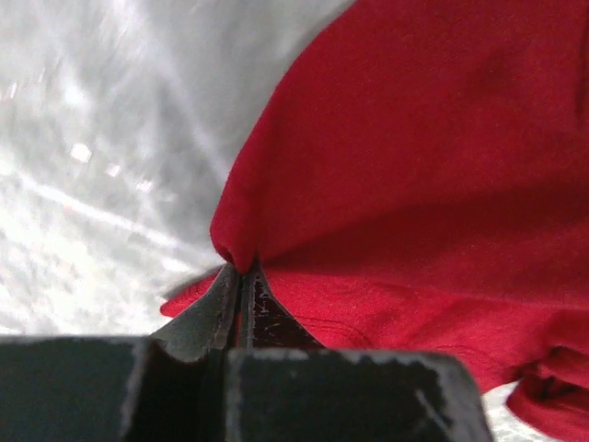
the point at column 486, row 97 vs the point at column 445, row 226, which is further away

The point at column 445, row 226.

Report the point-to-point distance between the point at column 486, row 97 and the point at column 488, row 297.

Roughly 7.7 centimeters.

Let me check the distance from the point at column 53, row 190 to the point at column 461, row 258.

Roughly 13.6 centimeters.

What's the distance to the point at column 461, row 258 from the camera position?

Roughly 13.5 centimeters.

